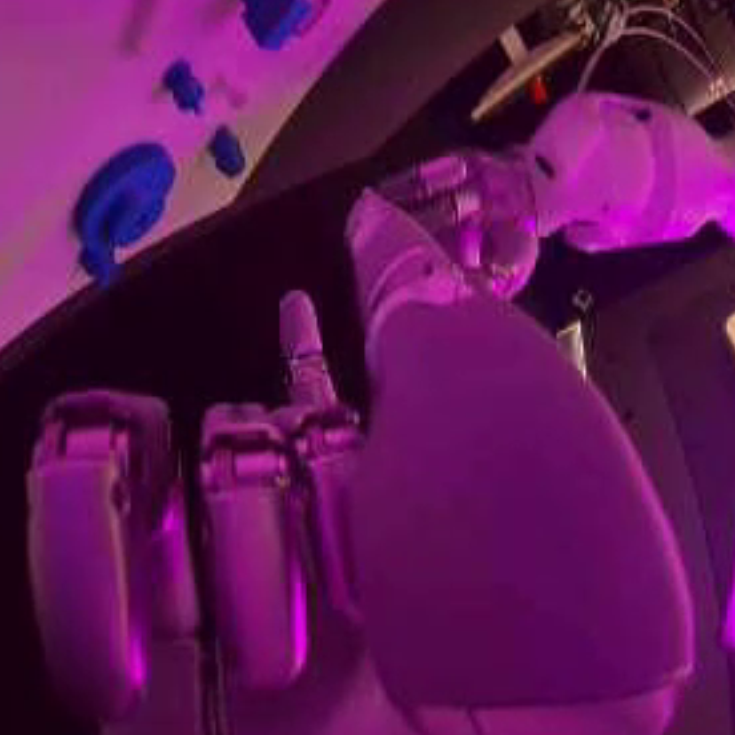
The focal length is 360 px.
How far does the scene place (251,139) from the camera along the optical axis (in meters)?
0.25

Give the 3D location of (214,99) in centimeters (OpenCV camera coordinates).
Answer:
(-8.5, -11.7, 16.8)

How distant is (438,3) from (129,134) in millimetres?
255

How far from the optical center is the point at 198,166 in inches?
8.60

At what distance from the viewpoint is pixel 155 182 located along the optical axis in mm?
164

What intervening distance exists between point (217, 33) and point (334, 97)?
0.20 metres

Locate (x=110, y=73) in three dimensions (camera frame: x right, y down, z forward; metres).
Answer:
(-0.097, -0.087, 0.099)

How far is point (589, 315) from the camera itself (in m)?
2.39

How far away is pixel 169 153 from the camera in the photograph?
177 millimetres

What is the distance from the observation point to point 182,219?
268 millimetres

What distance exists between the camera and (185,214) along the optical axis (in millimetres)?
265

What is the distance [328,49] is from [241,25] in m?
0.10

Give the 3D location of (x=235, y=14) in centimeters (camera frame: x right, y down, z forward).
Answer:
(-5.8, -11.9, 12.1)

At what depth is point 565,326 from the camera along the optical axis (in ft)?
8.37

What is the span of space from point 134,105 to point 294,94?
139 mm

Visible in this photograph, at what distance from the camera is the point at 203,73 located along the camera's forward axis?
0.467 feet

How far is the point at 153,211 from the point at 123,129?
1.97 inches
